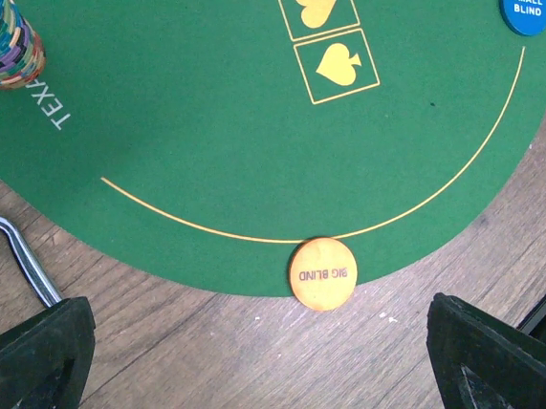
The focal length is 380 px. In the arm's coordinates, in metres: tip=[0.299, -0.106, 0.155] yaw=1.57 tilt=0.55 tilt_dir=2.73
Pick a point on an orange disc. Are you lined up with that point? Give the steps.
Orange disc: pixel (321, 274)
Going straight down, the gripper lands at: (206, 253)
Error right in the picture ≈ 0.076 m
Error up in the picture ≈ -0.018 m
Picture right, in the arm's axes = (cos(yaw), sin(yaw)) = (cos(1.57), sin(1.57)) = (0.001, 1.000)
Picture up, in the arm's axes = (-sin(yaw), cos(yaw)) = (-1.000, 0.001)
Move = error right × picture right + error up × picture up = 0.076 × (0.001, 1.000) + (-0.018) × (-1.000, 0.001) = (0.018, 0.076) m
New position = tip + move = (0.299, -0.106) + (0.018, 0.076) = (0.317, -0.030) m
Length of the move = √(0.018² + 0.076²) = 0.078 m
Lined up (within 0.02 m)? 0.078 ≥ 0.02, so no
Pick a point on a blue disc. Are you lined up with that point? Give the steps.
Blue disc: pixel (525, 5)
Going straight down, the gripper lands at: (206, 253)
Error right in the picture ≈ 0.260 m
Error up in the picture ≈ 0.190 m
Picture right, in the arm's axes = (cos(yaw), sin(yaw)) = (cos(1.57), sin(1.57)) = (0.001, 1.000)
Picture up, in the arm's axes = (-sin(yaw), cos(yaw)) = (-1.000, 0.001)
Move = error right × picture right + error up × picture up = 0.260 × (0.001, 1.000) + 0.190 × (-1.000, 0.001) = (-0.190, 0.260) m
New position = tip + move = (0.299, -0.106) + (-0.190, 0.260) = (0.109, 0.154) m
Length of the move = √((-0.190)² + 0.260²) = 0.322 m
Lined up (within 0.02 m)? 0.322 ≥ 0.02, so no
